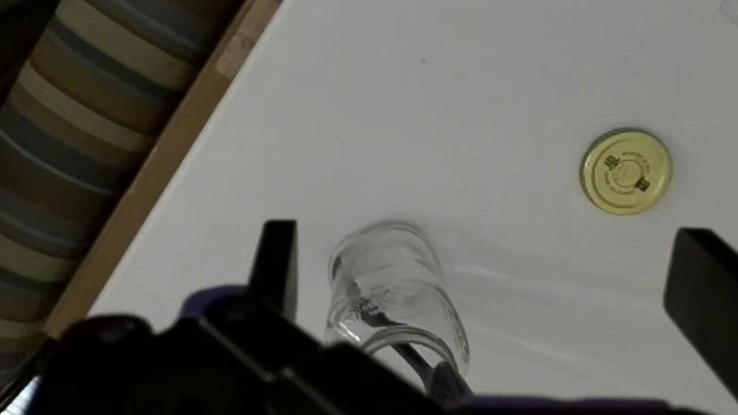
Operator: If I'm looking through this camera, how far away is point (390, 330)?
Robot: It's about 38.4 centimeters away.
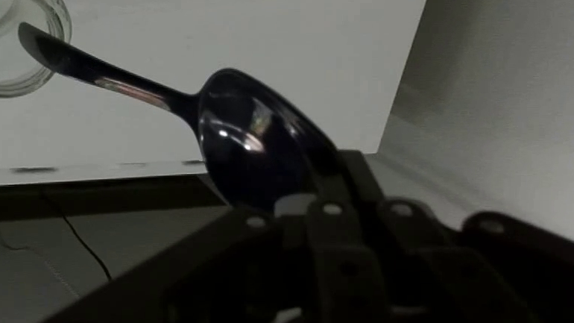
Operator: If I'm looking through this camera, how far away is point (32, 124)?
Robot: It's about 47.0 centimeters away.
